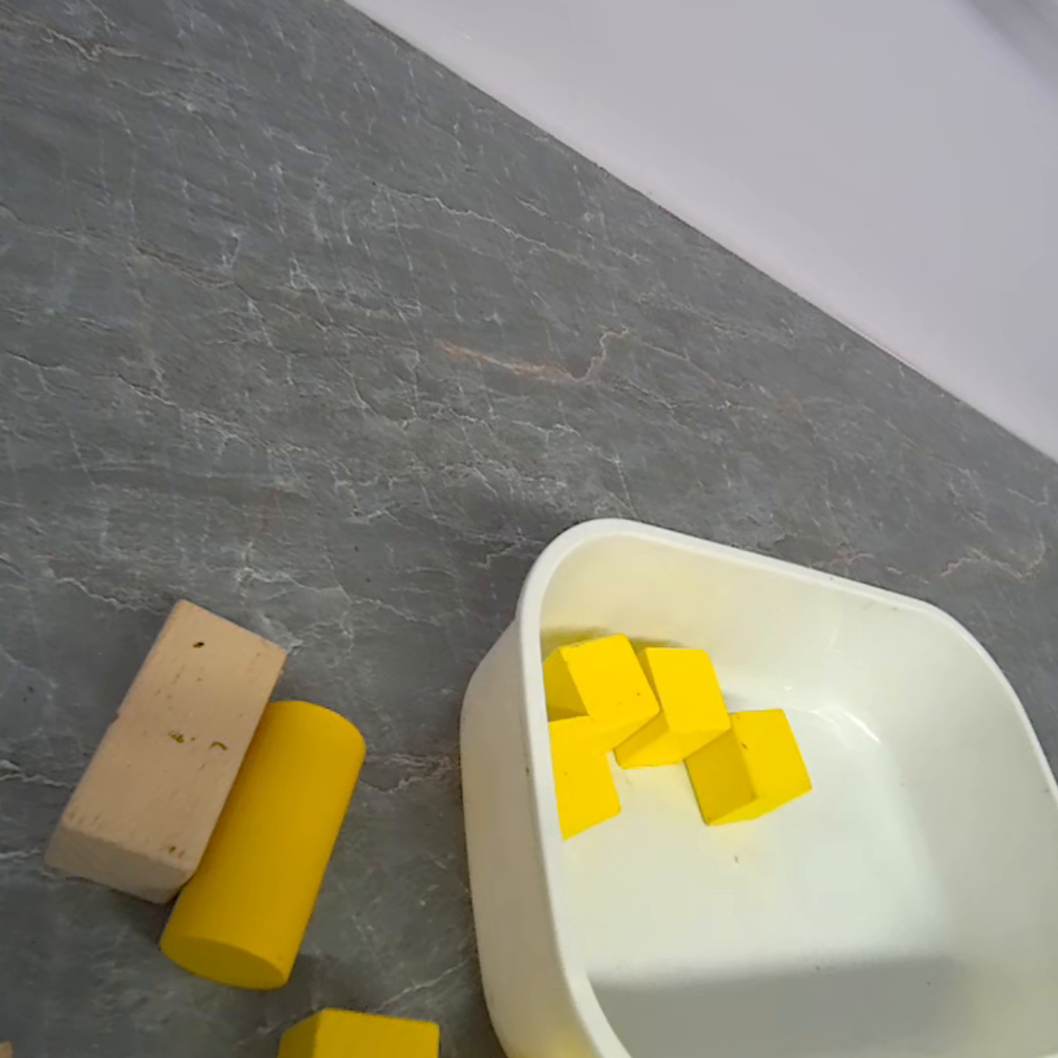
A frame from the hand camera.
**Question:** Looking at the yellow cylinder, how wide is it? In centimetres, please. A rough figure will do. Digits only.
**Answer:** 3

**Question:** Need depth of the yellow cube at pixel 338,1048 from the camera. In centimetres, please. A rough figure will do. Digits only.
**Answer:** 19

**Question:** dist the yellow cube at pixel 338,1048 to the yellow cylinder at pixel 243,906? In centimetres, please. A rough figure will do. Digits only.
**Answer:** 4

